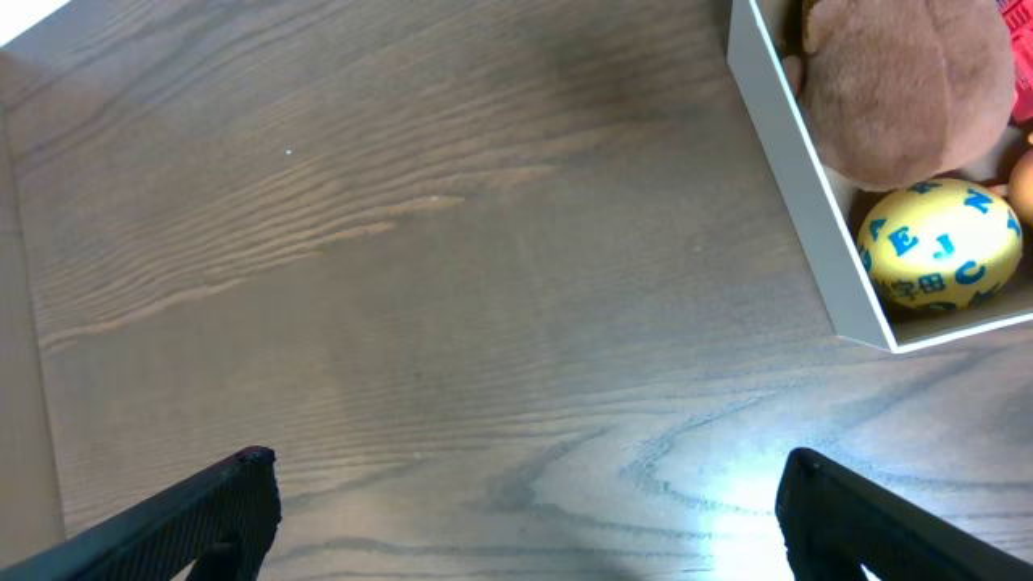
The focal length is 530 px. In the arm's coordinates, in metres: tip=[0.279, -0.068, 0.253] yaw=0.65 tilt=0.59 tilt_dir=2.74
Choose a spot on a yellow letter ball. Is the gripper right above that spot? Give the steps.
Yellow letter ball: at (941, 233)
Spot straight below the gripper: (643, 361)
Gap right in the picture ≈ 0.141 m
Gap up in the picture ≈ 0.068 m
Picture right, in the arm's axes = (cos(yaw), sin(yaw)) = (cos(0.65), sin(0.65)) = (0.796, 0.605)
Picture up, in the arm's axes = (-sin(yaw), cos(yaw)) = (-0.605, 0.796)
Move = gap right × picture right + gap up × picture up = 0.141 × (0.796, 0.605) + 0.068 × (-0.605, 0.796) = (0.071, 0.139) m
Goal = tip + move = (0.279, -0.068) + (0.071, 0.139) = (0.350, 0.071) m
Distance to move = √(0.071² + 0.139²) = 0.156 m
Lined up (within 0.02 m)? 0.156 ≥ 0.02, so no
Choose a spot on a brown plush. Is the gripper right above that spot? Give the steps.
Brown plush: at (906, 94)
Spot straight below the gripper: (643, 361)
Gap right in the picture ≈ 0.119 m
Gap up in the picture ≈ 0.125 m
Picture right, in the arm's axes = (cos(yaw), sin(yaw)) = (cos(0.65), sin(0.65)) = (0.796, 0.605)
Picture up, in the arm's axes = (-sin(yaw), cos(yaw)) = (-0.605, 0.796)
Move = gap right × picture right + gap up × picture up = 0.119 × (0.796, 0.605) + 0.125 × (-0.605, 0.796) = (0.019, 0.171) m
Goal = tip + move = (0.279, -0.068) + (0.019, 0.171) = (0.298, 0.103) m
Distance to move = √(0.019² + 0.171²) = 0.172 m
Lined up (within 0.02 m)? 0.172 ≥ 0.02, so no
